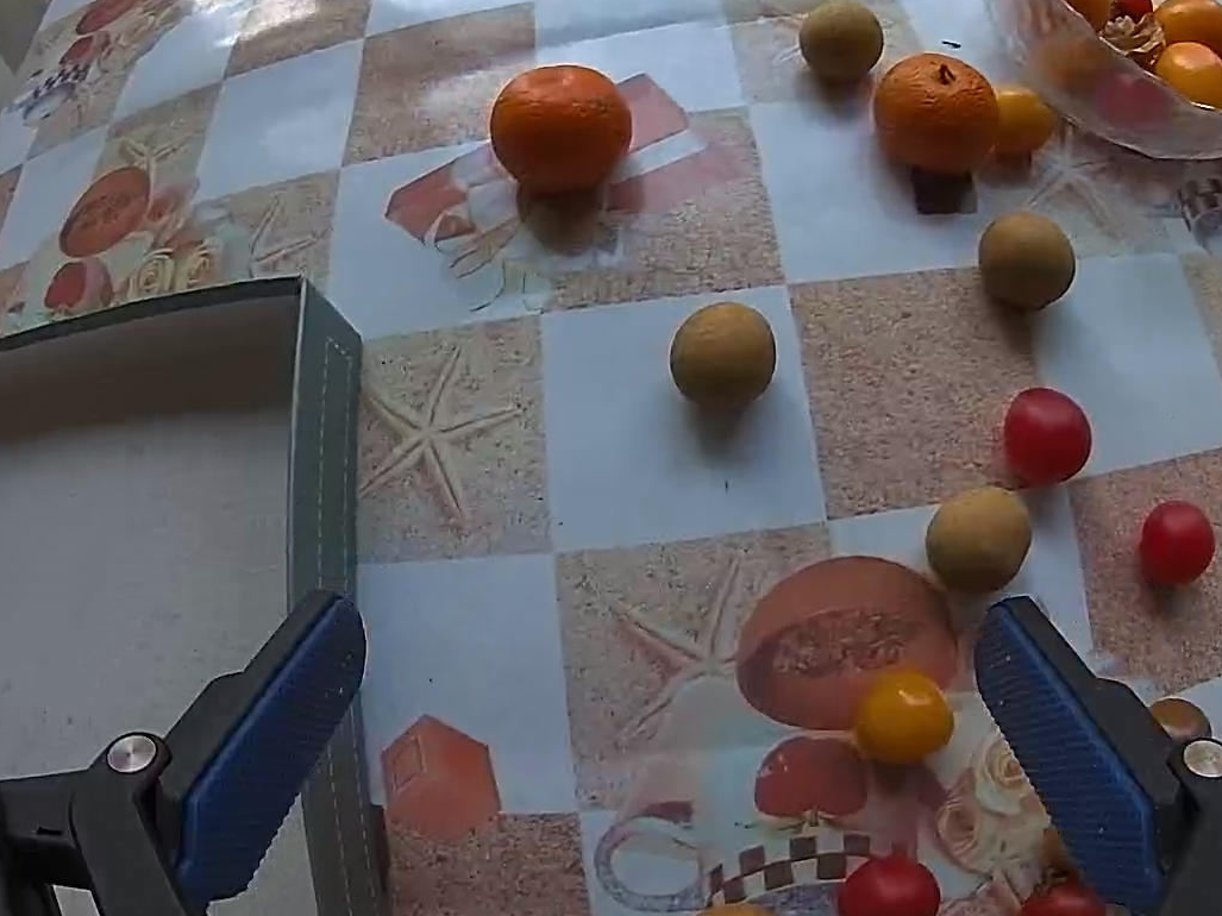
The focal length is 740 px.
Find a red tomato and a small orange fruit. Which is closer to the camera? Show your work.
Red tomato: pixel (893, 897), depth ≈ 12.4 cm
Small orange fruit: pixel (562, 124), depth ≈ 18.0 cm
Comparison: 12.4 < 18.0
Answer: red tomato
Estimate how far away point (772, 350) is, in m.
0.170
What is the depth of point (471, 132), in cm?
21.7
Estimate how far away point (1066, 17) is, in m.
0.161
